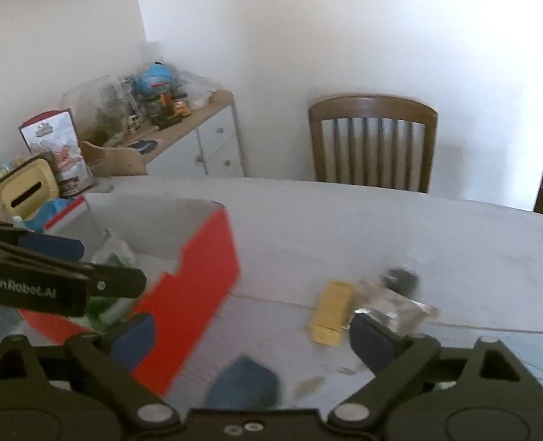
does the camera sit more than 2 m from pixel (131, 42)
a: No
b: Yes
a: No
what depth is pixel (462, 36) at
a: 1.50 m
b: 4.67 m
c: 2.65 m
d: 0.85 m
d: 0.85 m
Depth estimate for pixel (156, 234), please.
a: 0.46 m
b: 0.66 m
c: 0.32 m
a: 0.46 m
Compute the depth of pixel (408, 217) in camera coordinates.
a: 0.50 m
b: 0.24 m
a: 0.50 m
